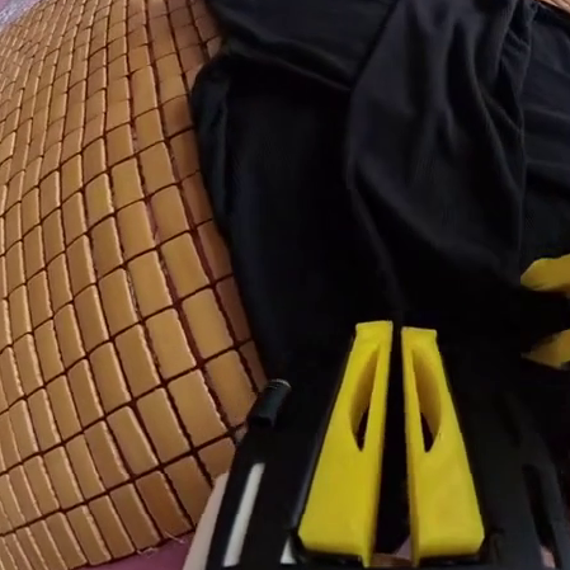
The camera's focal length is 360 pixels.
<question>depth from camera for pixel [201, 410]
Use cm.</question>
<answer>25 cm</answer>
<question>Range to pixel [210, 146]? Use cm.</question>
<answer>30 cm</answer>
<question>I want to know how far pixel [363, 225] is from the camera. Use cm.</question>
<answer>25 cm</answer>
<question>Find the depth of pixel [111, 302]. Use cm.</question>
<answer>29 cm</answer>
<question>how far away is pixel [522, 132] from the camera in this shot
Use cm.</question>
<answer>26 cm</answer>
